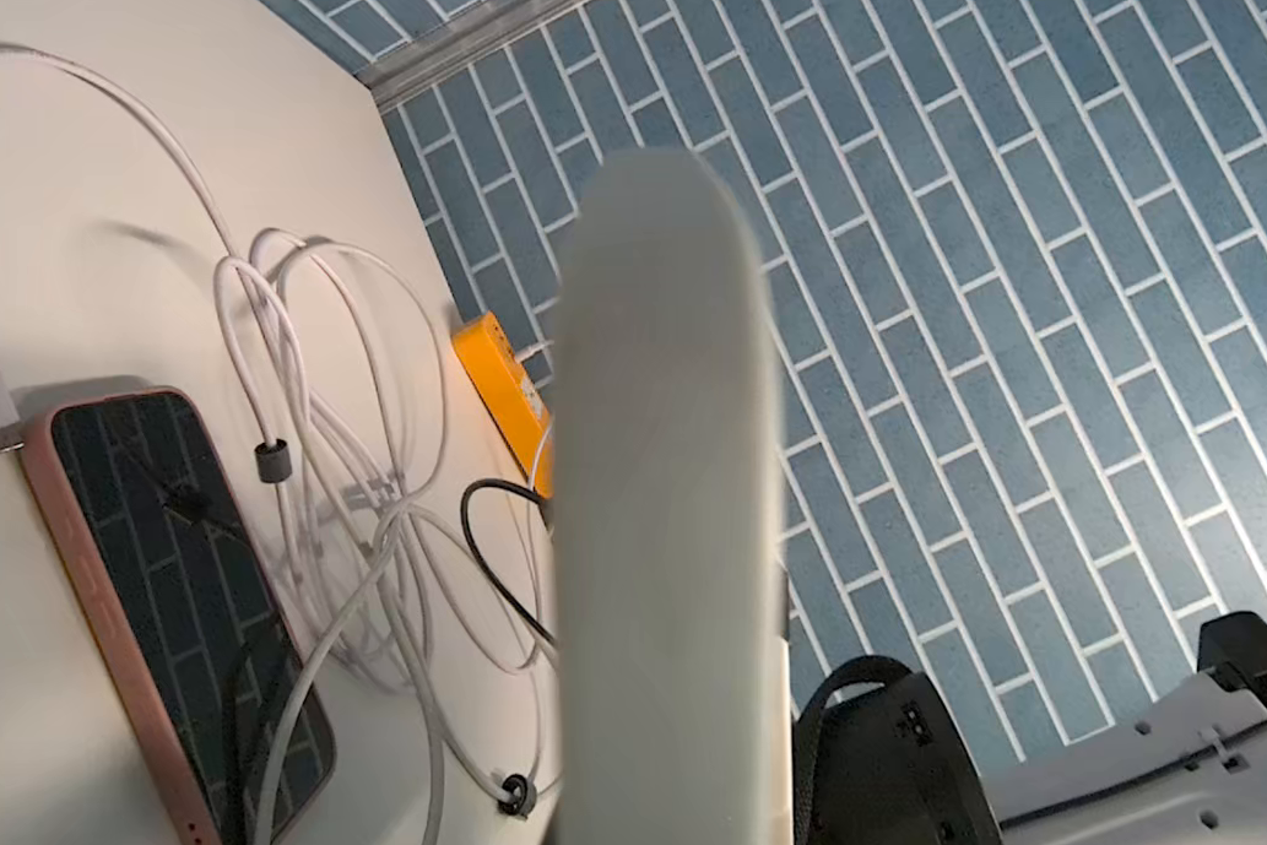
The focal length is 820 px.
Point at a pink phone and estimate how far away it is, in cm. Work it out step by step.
Pixel: (184, 629)
Edges: (94, 399), (258, 791)
Size in the image = sqrt((258 - 94)^2 + (791 - 399)^2) = 425 px
Physical size ≈ 12.9 cm
Depth = focal length * physical size / size in the image = 820 * 12.9 / 425 = 24.9 cm
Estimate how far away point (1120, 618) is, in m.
0.698
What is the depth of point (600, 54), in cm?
78.1
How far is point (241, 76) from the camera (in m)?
0.498
